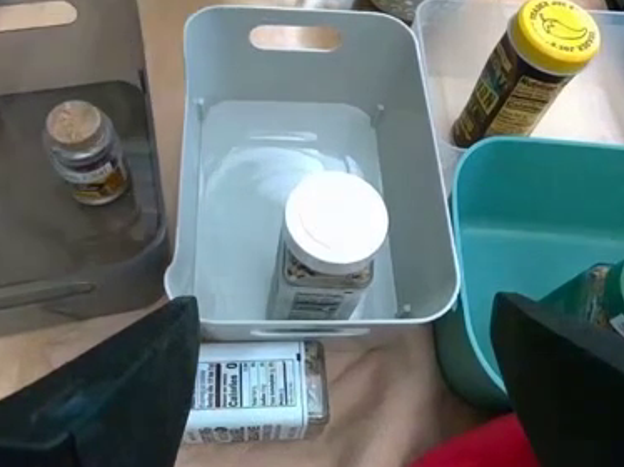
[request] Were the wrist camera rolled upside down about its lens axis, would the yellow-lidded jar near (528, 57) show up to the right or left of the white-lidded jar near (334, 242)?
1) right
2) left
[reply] 2
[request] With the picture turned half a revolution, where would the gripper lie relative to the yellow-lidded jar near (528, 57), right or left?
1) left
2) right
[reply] 2
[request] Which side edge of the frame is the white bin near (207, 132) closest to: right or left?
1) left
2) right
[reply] 1
